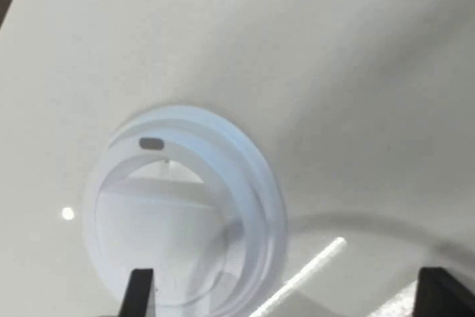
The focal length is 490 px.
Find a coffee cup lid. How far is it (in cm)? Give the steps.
Location: (183, 223)
Edge pixels: (98, 166), (281, 271)
Apparent size = sqrt((281 - 98)^2 + (271 - 166)^2) = 211 px
True size: about 8.7 cm
Distance = focal length * true size / apparent size = 490 * 8.7 / 211 = 20.2 cm
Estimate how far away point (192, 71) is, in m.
0.186
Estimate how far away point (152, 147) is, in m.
0.195
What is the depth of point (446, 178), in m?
0.156
